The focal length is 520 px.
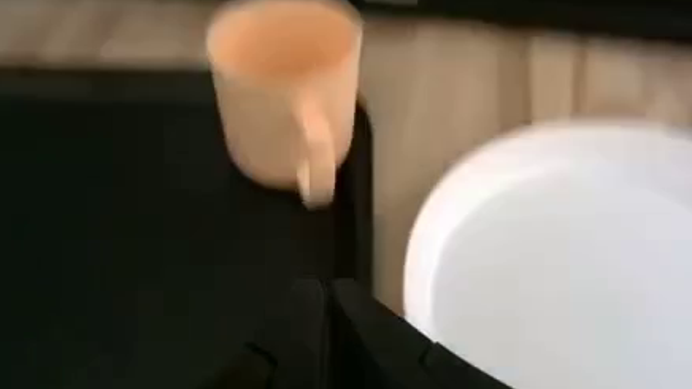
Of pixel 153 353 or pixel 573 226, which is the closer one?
pixel 153 353

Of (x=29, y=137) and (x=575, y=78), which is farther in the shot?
(x=575, y=78)

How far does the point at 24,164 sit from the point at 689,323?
1.345 feet

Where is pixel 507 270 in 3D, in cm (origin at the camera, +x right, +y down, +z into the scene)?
(8.9, 4.3, 30.1)

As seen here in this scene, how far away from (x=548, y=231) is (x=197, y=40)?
308 mm

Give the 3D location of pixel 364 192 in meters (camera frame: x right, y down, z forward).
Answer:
(0.010, -0.001, 0.308)

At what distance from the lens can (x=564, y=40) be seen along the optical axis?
0.439 m

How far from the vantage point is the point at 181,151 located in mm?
347

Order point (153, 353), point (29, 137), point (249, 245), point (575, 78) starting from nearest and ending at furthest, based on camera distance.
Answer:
point (153, 353), point (249, 245), point (29, 137), point (575, 78)

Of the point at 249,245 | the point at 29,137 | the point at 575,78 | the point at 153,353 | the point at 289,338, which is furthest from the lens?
the point at 575,78

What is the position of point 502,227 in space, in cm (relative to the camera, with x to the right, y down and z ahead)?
(9.1, 2.0, 31.9)

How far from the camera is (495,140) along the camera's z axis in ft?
1.110

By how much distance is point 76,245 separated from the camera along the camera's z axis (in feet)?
0.978

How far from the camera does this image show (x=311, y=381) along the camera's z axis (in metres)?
0.065

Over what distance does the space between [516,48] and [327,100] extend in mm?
224

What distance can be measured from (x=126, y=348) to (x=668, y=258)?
30.2cm

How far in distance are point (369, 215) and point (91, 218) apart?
173 millimetres

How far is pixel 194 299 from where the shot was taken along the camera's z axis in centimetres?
28.0

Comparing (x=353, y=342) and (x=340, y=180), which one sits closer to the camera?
(x=353, y=342)

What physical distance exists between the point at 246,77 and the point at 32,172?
0.181m

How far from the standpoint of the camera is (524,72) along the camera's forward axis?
0.415 metres

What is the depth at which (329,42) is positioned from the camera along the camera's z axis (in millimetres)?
292

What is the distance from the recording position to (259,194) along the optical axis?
32.6cm
